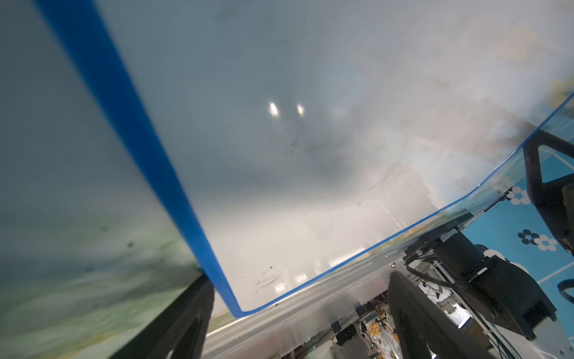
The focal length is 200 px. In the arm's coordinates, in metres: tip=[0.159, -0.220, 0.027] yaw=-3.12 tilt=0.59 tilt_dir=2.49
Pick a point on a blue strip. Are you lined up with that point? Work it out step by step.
Blue strip: pixel (128, 111)
Going straight down, the gripper lands at: (280, 247)
Error right in the image ≈ -0.026 m
Error up in the image ≈ 0.083 m
Image right, in the arm's axes = (cos(yaw), sin(yaw)) = (cos(-3.12), sin(-3.12)) = (-1.000, -0.022)
Image up, in the arm's axes = (-sin(yaw), cos(yaw)) = (0.022, -1.000)
Move = error right × image right + error up × image up = -0.026 × (-1.000, -0.022) + 0.083 × (0.022, -1.000) = (0.028, -0.082) m
Target = tip + move = (0.159, -0.220) + (0.028, -0.082) = (0.187, -0.302) m
Distance to move = √(0.028² + (-0.082)²) = 0.087 m
Lined up (within 0.02 m)? 0.087 ≥ 0.02, so no
